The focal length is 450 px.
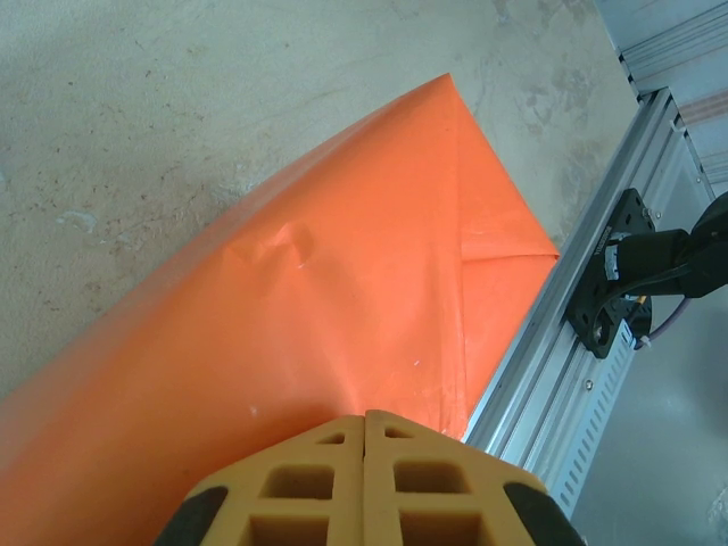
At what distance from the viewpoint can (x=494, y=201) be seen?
12.1 centimetres

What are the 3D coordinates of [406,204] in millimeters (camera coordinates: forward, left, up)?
(102, -11, 15)

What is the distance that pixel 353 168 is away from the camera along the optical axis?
0.315 ft

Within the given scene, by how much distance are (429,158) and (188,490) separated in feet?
0.279

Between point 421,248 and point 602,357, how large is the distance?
402 millimetres

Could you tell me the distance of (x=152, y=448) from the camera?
70mm

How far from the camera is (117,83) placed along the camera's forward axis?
212mm

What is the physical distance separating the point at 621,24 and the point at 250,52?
554mm

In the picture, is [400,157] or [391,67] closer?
[400,157]

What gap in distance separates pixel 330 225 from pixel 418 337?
0.033 m

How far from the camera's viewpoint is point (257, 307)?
0.081 meters

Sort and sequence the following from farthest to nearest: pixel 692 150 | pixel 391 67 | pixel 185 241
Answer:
pixel 692 150 → pixel 391 67 → pixel 185 241

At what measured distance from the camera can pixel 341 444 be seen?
76 millimetres

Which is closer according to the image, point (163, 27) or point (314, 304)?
point (314, 304)

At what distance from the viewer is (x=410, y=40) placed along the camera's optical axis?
12.85 inches

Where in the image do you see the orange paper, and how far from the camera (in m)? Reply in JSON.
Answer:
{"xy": [319, 307], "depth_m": 0.088}

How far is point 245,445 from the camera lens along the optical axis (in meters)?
0.078

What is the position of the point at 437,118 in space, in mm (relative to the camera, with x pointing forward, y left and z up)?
(111, -20, 38)
